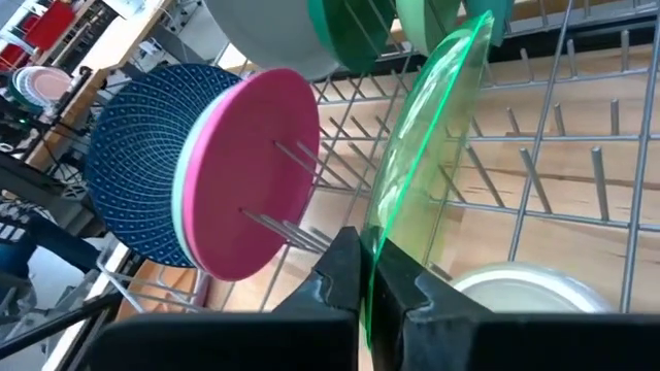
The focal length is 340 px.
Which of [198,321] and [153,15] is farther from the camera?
[153,15]

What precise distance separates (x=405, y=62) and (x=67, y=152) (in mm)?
2042

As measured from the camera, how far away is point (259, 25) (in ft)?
1.306

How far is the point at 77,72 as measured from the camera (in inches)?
80.50

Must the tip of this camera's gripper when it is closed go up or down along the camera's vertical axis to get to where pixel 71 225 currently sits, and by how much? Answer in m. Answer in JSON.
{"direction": "down", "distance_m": 0.052}

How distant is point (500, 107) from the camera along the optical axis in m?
0.355

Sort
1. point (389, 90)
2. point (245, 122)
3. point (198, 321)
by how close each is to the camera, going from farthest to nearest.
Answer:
point (389, 90) > point (245, 122) > point (198, 321)

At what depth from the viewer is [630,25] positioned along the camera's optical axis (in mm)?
300

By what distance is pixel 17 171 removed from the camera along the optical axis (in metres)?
0.537

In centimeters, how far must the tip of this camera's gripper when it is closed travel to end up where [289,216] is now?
26.2

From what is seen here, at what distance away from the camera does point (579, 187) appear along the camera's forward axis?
27.8 cm

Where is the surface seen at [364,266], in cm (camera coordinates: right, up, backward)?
(0.9, -2.1, -8.7)

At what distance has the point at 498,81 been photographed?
1.222ft

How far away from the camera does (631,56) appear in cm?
30.2

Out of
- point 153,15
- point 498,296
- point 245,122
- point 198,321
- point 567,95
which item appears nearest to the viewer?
point 198,321

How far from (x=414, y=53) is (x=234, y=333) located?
0.481 m

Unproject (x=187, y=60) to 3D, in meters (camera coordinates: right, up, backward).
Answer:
(-0.952, 0.832, -2.225)

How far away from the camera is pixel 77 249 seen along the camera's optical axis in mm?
2133

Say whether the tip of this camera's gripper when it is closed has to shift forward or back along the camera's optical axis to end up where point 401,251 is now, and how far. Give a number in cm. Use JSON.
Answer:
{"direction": "back", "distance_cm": 2.3}

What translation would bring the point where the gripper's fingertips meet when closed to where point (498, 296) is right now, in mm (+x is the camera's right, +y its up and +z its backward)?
(66, -32, -43)

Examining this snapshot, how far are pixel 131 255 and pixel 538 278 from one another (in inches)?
28.70

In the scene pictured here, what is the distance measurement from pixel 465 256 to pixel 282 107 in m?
0.212

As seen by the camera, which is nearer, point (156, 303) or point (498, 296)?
point (498, 296)

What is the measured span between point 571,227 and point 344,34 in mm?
268

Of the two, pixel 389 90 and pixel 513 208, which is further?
pixel 389 90

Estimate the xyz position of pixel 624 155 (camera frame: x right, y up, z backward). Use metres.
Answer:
(0.238, 0.024, -0.269)

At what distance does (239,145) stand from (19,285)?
2.421 m
